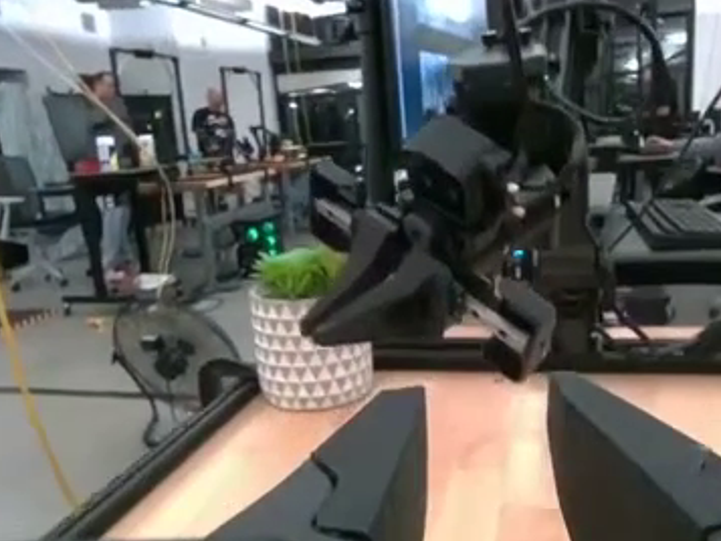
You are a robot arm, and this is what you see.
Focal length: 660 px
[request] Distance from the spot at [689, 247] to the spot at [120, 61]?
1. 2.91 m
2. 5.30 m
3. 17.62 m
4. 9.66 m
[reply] 2. 5.30 m
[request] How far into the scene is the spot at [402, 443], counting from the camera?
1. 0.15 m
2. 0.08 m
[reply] 2. 0.08 m
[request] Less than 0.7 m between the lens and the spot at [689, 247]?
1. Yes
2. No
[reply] 2. No
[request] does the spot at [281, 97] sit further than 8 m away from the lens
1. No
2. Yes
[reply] 1. No
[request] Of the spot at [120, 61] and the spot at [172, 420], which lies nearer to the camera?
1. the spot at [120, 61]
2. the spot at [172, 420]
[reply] 2. the spot at [172, 420]
